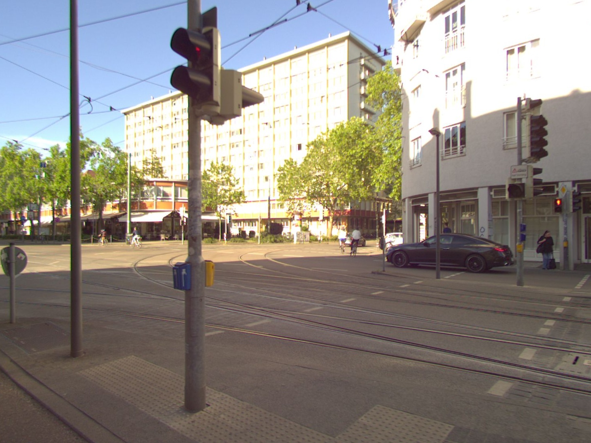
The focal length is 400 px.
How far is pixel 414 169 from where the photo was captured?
74.9ft

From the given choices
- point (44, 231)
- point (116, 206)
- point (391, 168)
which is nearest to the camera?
point (391, 168)

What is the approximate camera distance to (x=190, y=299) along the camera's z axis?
10.6m

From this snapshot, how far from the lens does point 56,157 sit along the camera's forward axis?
61.6 metres

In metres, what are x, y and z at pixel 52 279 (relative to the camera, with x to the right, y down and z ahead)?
(-10.61, 2.45, 17.43)

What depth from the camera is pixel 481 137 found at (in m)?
18.4

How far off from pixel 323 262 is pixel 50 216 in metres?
67.4

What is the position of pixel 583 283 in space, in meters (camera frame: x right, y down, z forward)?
(8.88, 1.87, 12.63)

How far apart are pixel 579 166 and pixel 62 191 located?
194ft

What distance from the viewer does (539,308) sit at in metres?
8.29

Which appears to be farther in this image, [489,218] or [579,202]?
[489,218]

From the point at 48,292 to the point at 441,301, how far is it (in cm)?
1196

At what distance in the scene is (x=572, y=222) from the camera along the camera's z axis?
52.8 feet

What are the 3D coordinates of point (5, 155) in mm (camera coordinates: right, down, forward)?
(-53669, -11912, 73886)

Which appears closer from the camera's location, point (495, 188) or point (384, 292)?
point (384, 292)

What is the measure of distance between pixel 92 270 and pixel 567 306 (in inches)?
869

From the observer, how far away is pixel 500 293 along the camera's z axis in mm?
10292

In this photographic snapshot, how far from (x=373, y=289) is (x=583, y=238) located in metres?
12.7

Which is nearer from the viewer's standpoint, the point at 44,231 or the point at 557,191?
the point at 557,191

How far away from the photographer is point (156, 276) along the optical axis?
17.4 meters

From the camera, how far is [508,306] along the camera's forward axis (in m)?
8.53

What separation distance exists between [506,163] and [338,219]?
56.3m

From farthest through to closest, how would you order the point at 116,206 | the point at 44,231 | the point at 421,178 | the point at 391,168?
1. the point at 44,231
2. the point at 116,206
3. the point at 391,168
4. the point at 421,178
